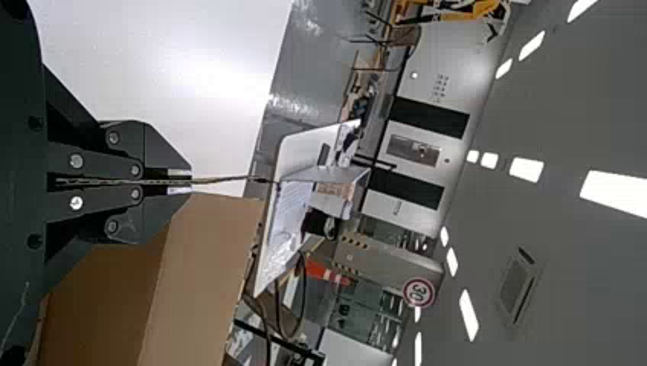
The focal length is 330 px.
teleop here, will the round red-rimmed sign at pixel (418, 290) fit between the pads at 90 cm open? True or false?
True

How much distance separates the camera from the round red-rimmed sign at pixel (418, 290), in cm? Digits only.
477.3

